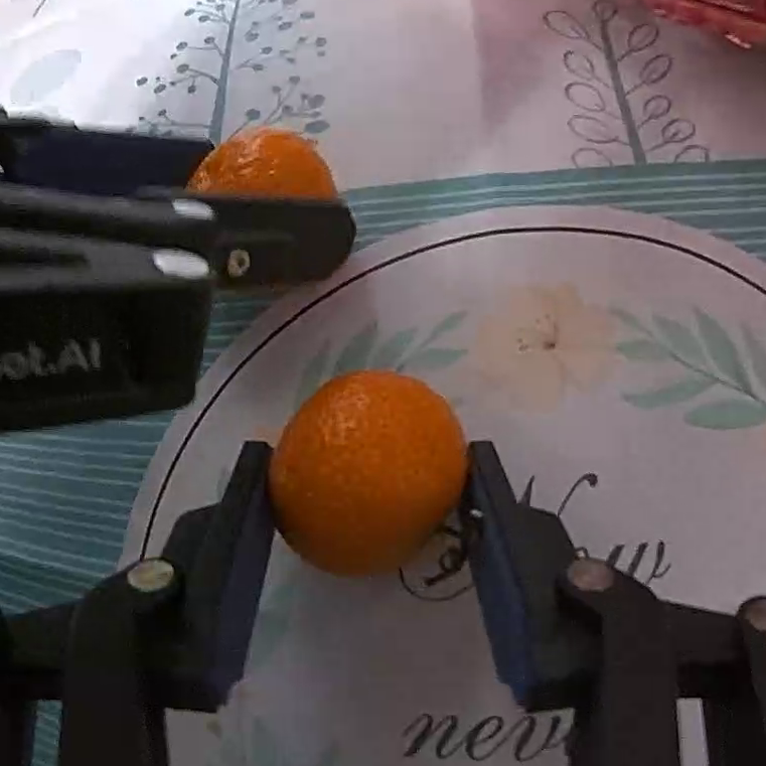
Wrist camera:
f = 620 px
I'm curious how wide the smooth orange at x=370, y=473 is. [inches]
1.3 inches wide.

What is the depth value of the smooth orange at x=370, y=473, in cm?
Estimated at 9.7 centimetres.

